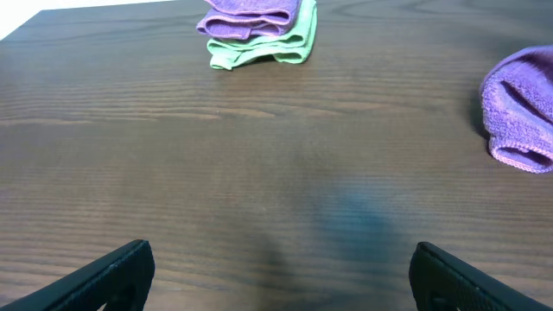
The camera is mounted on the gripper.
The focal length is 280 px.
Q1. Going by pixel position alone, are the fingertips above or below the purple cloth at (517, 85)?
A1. below

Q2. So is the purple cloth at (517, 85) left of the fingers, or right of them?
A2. right

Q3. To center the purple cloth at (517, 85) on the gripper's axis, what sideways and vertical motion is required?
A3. right 20.6 cm, up 2.2 cm

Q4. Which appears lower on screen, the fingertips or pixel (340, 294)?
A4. pixel (340, 294)

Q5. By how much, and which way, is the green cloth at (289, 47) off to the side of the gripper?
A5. right 1.4 cm

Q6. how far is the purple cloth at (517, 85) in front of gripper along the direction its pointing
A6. 17.2 cm

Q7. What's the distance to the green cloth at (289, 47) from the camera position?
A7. 36.0 cm

